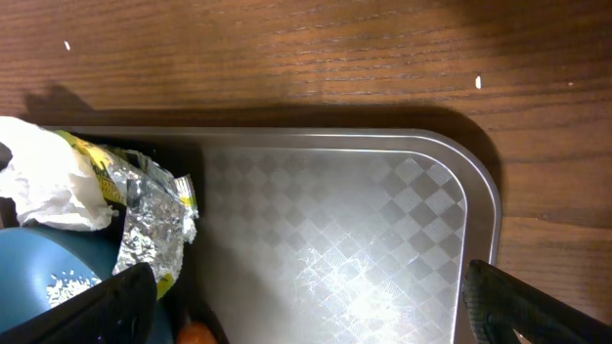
Question: Kindly provide the distance between the surface at (125, 179) and the surface at (463, 314).
A) 13.0 centimeters
B) 23.9 centimeters
Answer: B) 23.9 centimeters

Question: depth of the surface at (227, 171)
A) 22.1 centimeters
B) 79.2 centimeters
C) 11.7 centimeters
D) 41.9 centimeters
Answer: A) 22.1 centimeters

Question: How far would I have to move to get from the surface at (403, 96) to the surface at (385, 201) in a straight line?
A) 2.3 centimeters
B) 6.3 centimeters
C) 1.4 centimeters
D) 3.8 centimeters
Answer: B) 6.3 centimeters

